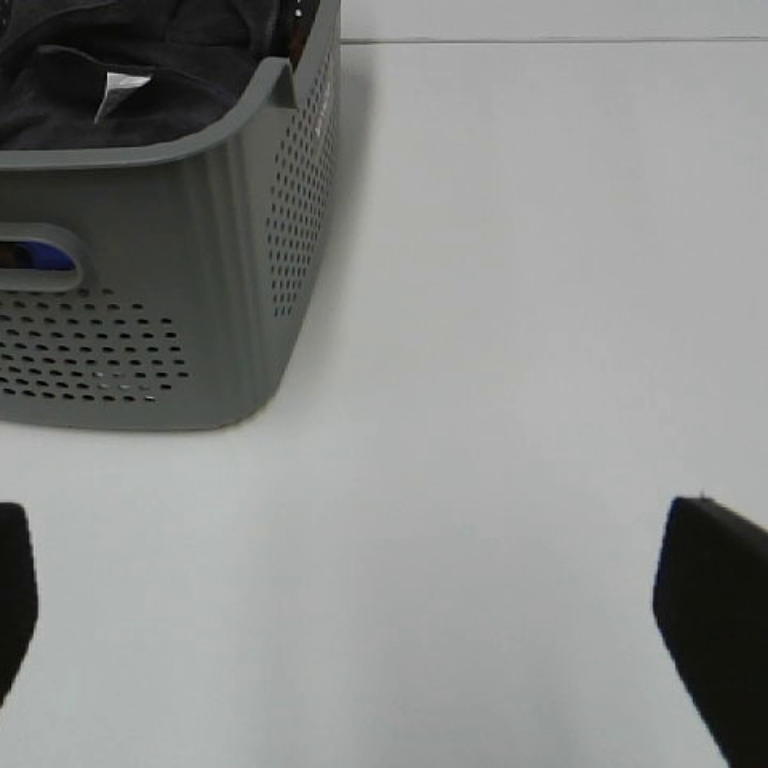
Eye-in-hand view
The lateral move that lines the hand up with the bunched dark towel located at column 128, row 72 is 122mm to the left.
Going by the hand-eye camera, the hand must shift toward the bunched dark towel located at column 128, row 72 up.
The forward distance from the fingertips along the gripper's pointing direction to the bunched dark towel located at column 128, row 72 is 391mm.
